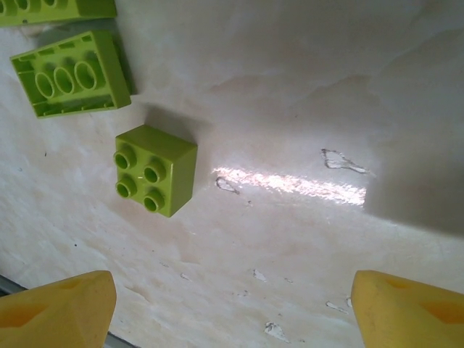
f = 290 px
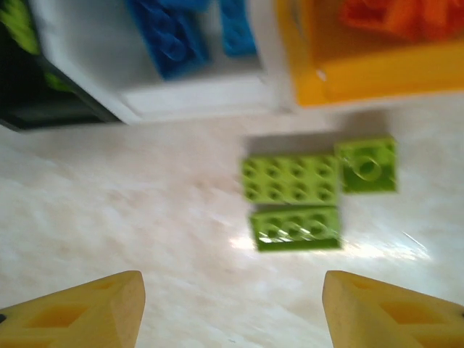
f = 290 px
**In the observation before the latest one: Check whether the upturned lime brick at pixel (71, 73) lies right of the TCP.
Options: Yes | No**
No

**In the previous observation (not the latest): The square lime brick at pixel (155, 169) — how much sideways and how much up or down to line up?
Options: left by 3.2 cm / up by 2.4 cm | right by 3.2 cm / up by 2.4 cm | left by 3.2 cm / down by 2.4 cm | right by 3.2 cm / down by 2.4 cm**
left by 3.2 cm / up by 2.4 cm

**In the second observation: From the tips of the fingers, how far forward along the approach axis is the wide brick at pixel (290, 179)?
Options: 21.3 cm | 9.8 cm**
9.8 cm

